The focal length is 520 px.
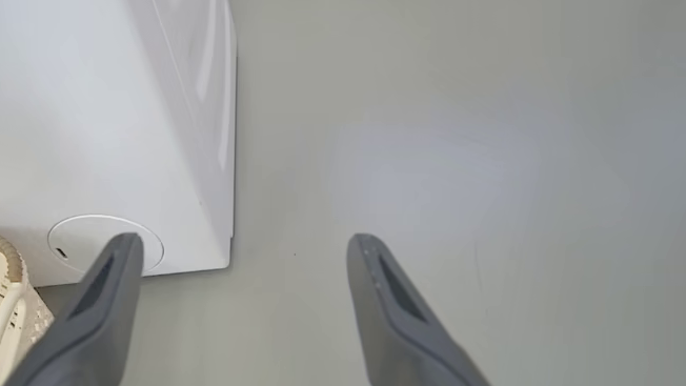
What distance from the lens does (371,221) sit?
538 millimetres

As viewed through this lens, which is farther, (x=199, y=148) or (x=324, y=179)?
(x=324, y=179)

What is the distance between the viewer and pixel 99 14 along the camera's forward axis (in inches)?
10.45

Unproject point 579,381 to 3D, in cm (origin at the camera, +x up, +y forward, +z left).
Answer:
(-14.1, 43.6, -17.3)

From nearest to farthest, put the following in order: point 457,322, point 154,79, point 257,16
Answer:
point 154,79 → point 457,322 → point 257,16

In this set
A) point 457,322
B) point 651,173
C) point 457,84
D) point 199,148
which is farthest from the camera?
point 457,84

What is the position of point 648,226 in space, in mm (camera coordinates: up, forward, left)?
(-29, 523, -267)

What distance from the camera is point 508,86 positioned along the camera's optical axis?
0.658 metres

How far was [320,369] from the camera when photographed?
0.442m

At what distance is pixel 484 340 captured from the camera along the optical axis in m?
0.458

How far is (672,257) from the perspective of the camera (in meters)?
0.501

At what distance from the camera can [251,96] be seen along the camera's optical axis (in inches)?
26.53

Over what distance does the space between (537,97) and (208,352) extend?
1.523 feet

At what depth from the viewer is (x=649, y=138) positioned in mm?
591

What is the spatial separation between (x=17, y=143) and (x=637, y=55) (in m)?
0.685

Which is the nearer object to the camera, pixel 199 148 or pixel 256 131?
pixel 199 148

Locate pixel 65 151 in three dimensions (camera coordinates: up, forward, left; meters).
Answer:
(0.029, 0.342, 0.199)

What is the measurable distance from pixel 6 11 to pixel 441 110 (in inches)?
19.28

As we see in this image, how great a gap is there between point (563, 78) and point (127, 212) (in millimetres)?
526

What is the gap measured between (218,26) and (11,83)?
0.980ft

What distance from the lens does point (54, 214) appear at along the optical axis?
39.1 cm

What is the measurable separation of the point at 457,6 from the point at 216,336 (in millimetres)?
582

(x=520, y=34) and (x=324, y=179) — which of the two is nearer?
(x=324, y=179)
